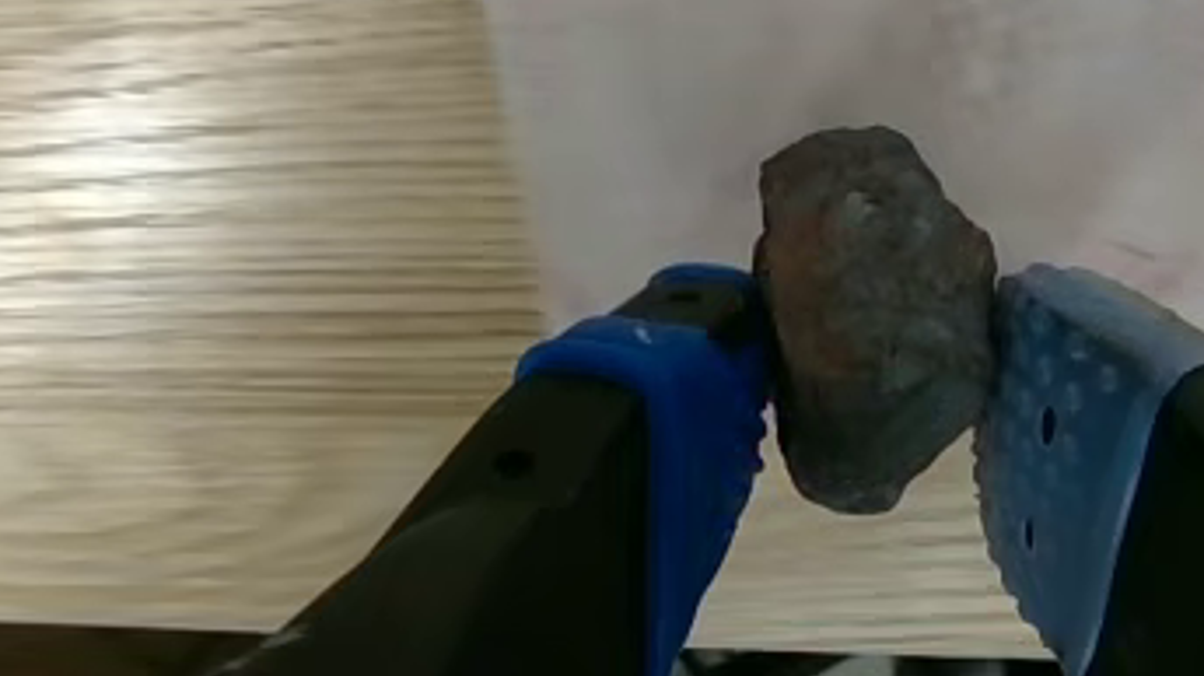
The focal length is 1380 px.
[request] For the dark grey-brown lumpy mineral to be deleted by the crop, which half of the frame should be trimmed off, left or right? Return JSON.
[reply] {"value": "right"}
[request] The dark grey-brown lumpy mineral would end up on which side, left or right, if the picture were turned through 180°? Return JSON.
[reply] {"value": "left"}
